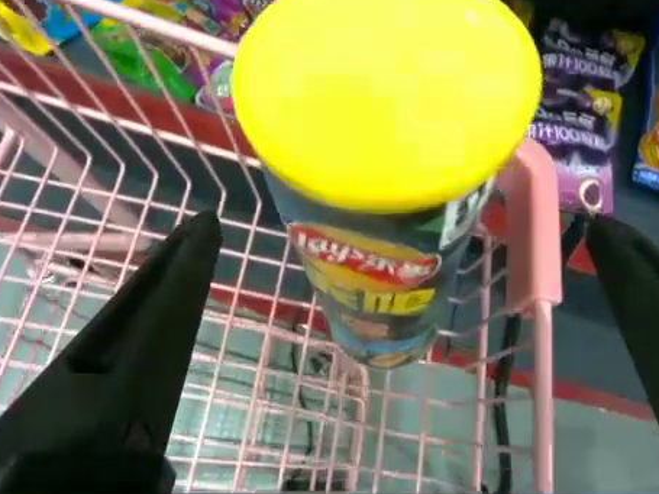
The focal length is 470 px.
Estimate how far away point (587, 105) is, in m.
0.493
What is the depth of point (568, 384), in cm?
82.5
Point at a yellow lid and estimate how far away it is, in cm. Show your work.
Location: (387, 77)
Edge pixels: (233, 97), (539, 97)
Size in the image = 539 − 233 = 306 px
True size ≈ 6.7 cm
Depth = focal length × true size ÷ size in the image = 470 × 6.7 ÷ 306 = 10.3 cm
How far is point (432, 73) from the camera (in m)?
0.102
